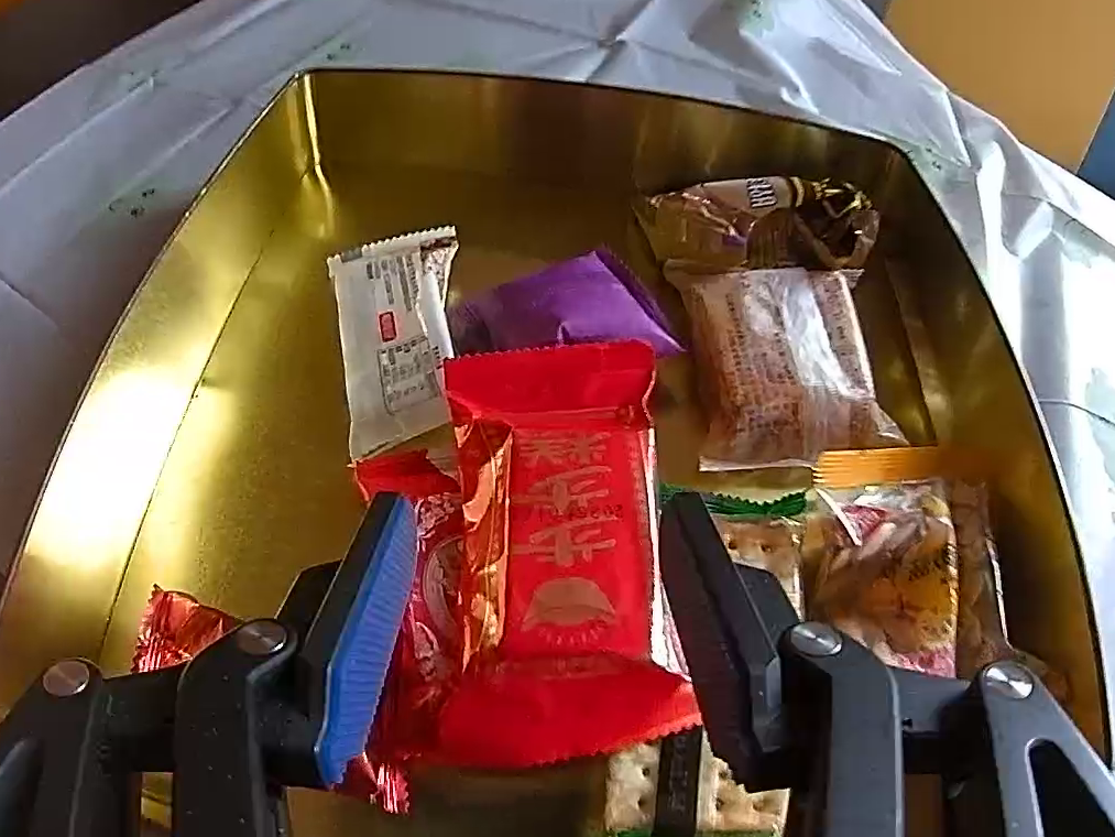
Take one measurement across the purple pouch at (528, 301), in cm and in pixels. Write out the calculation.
Physical span ≈ 6.5 cm
Edges: (460, 300), (655, 303)
Apparent span = √((655 - 460)² + (303 - 300)²) = 195 px
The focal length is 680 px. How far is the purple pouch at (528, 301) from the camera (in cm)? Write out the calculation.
Distance = focal length · physical span / apparent span = 680 · 6.5 / 195 = 22.7 cm
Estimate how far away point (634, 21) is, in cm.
41.8
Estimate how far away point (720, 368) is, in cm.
20.5
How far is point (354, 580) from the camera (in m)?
0.088
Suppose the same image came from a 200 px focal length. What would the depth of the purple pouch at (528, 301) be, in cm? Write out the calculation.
Distance = focal length · physical span / apparent span = 200 · 6.5 / 195 = 6.7 cm
